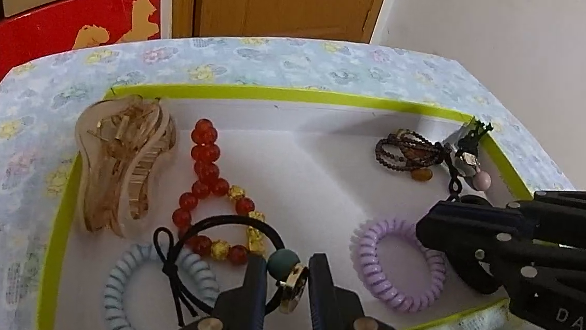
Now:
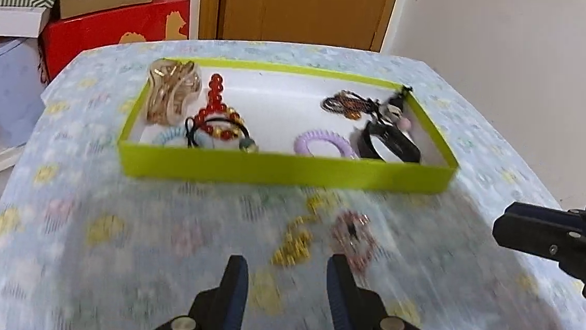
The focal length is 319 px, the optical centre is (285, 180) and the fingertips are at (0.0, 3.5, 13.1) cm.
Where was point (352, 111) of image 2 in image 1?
[420, 168]
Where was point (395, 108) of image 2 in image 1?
[471, 157]
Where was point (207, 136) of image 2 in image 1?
[202, 262]
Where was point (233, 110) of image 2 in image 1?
[242, 193]
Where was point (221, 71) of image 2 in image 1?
[212, 110]
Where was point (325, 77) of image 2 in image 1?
[372, 108]
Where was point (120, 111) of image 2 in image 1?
[49, 193]
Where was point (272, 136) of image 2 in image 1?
[315, 240]
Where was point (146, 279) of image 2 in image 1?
out of view
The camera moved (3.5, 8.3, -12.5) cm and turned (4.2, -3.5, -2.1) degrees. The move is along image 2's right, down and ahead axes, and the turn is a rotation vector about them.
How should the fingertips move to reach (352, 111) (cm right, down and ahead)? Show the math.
In image 1: (420, 168)
Lens distortion: small
Without the rotation = (420, 168) rotated by (-4.2, 3.5, 2.1) degrees = (444, 197)
Shift in x = 444 − 352 = 92 px
Pixels from centre = 444 − 285 = 159 px
Depth = (focal length × move right − pixels from centre × move ahead) / shift = (319 × 3.5 − 159 × (-12.5)) / 92 = (1116.5 − (-1987.5)) / 92 = 3104 / 92 = 33.7 cm
Right of the camera ≈ 7.4 cm
Down from the camera ≈ -7.5 cm
Offset = (right, down, depth) − fingertips = (7.4, -7.5, 33.7) − (0.0, 3.5, 13.1) = (7.4, -11.0, 20.6) cm
Would closing now pinch that exact spot? no
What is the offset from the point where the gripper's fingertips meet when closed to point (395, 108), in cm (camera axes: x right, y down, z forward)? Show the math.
In image 1: (471, 157)
Lens distortion: too large to triangulate
Estimated depth ≈ 33.0 cm
Right of the camera ≈ 12.1 cm
Down from the camera ≈ -7.9 cm
Offset = (right, down, depth) − fingertips = (12.1, -7.9, 33.0) − (0.0, 3.5, 13.1) = (12.1, -11.4, 19.9) cm
Would closing now pinch that exact spot? no
